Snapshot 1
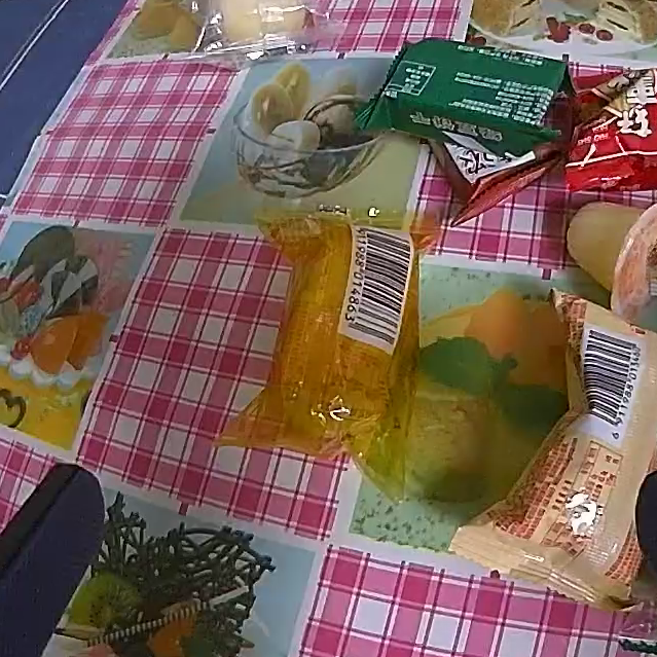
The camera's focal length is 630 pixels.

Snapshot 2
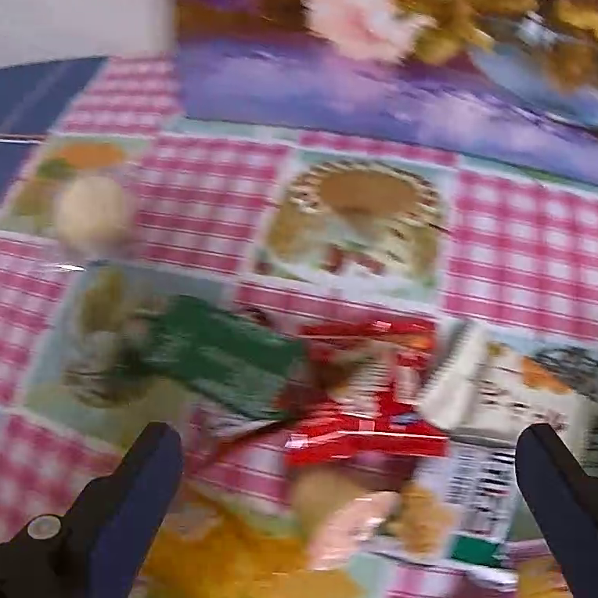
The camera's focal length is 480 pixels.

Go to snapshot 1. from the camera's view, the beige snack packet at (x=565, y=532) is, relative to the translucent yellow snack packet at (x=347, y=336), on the right.
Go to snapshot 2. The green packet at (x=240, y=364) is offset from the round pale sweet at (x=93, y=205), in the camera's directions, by 122 millimeters right, 92 millimeters down and 76 millimeters back.
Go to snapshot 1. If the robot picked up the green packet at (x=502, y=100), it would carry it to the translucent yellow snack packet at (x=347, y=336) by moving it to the left in the frame.
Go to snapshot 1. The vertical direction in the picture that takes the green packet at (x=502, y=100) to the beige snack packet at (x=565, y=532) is down.
